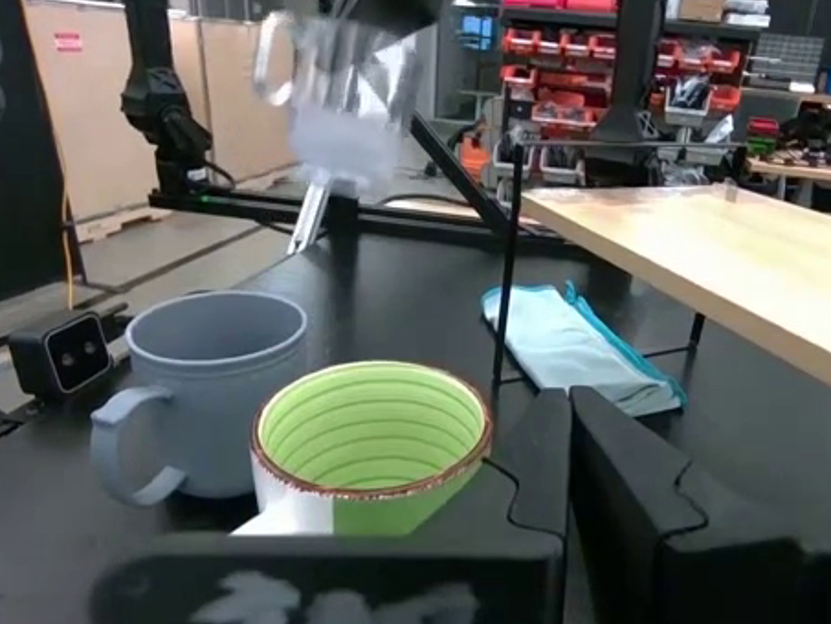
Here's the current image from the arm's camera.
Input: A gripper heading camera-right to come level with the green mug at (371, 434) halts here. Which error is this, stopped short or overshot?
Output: Overshot.
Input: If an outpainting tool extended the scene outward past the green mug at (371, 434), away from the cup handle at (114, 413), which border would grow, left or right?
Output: Right.
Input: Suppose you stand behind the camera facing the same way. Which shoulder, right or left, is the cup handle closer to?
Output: Left.
